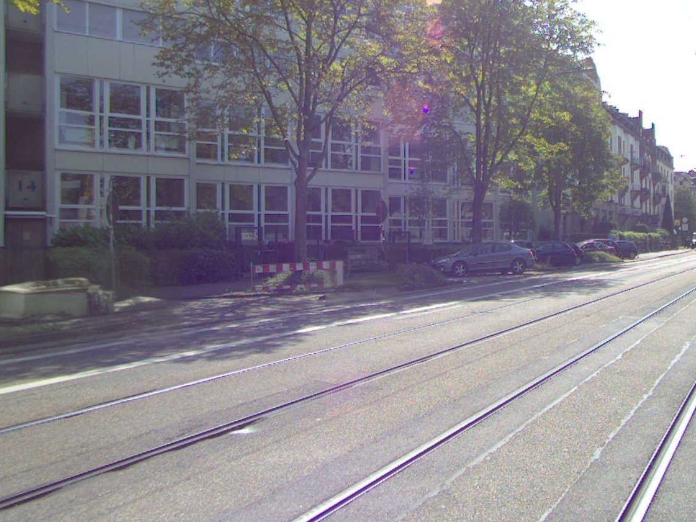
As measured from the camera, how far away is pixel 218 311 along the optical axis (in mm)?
12246

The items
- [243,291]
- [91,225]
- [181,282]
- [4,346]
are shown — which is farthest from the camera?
[91,225]

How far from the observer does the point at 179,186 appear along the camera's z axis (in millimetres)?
27996

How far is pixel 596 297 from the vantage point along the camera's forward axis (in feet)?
45.3

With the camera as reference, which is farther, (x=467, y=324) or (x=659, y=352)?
(x=467, y=324)

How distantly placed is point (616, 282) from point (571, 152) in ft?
70.6

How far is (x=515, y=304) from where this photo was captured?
1243 centimetres

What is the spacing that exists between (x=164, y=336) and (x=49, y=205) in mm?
18373

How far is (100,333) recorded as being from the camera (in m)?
9.85

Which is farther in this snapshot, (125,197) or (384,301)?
(125,197)

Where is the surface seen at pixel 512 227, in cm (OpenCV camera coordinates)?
(1286, -249, 4681)

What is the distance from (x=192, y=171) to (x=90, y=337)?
20.7 metres

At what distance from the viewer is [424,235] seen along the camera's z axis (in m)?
35.7

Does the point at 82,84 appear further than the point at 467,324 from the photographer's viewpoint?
Yes

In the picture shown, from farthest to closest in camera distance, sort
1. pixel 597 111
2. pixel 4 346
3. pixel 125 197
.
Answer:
pixel 597 111 → pixel 125 197 → pixel 4 346

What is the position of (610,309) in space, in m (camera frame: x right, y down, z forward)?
(5.05, 0.90, 11.46)

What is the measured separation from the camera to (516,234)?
4828 cm

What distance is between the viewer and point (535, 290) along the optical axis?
1559 cm

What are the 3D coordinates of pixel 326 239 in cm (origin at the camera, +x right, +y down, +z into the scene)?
(-89, -89, 2673)

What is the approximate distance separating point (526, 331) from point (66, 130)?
22.5 m

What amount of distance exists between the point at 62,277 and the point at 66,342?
2.43 m

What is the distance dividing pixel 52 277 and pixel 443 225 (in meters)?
32.2

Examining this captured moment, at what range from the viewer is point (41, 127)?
25.4 meters
